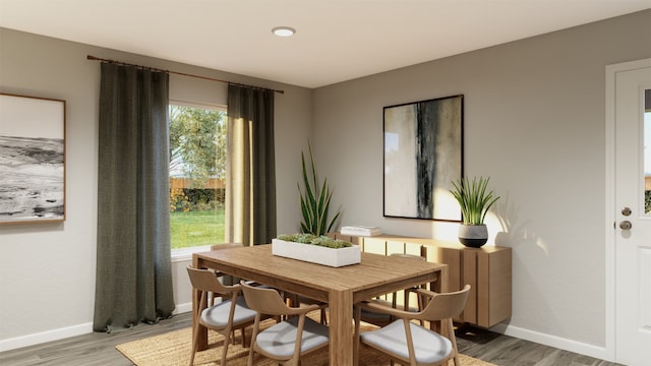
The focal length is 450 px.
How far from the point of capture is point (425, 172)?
4.43 m

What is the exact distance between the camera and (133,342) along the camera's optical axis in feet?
11.9

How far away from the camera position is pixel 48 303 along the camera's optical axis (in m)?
3.70

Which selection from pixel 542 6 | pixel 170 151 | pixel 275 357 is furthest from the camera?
pixel 170 151

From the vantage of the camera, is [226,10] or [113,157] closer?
[226,10]

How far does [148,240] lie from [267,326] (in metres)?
1.37

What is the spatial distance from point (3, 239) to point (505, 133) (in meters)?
4.19

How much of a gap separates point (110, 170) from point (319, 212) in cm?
233

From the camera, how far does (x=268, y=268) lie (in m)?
2.73

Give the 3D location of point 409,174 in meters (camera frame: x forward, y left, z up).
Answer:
(4.59, -0.86, 0.09)

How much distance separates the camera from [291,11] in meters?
3.14

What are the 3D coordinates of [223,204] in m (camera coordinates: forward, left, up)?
(4.99, 1.14, -0.24)

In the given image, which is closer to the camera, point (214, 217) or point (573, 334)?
point (573, 334)

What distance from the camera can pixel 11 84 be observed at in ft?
11.6

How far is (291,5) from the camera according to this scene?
302 cm

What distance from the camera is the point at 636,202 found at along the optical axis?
3.15 m

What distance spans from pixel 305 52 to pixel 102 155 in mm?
2029

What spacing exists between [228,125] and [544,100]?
10.1 ft

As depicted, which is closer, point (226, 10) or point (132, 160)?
point (226, 10)

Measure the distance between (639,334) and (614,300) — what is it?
26 centimetres

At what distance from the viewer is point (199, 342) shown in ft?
11.1

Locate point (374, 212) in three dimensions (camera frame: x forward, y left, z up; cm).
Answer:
(498, -55, -33)

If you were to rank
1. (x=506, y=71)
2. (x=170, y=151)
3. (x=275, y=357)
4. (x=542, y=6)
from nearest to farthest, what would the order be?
(x=275, y=357)
(x=542, y=6)
(x=506, y=71)
(x=170, y=151)
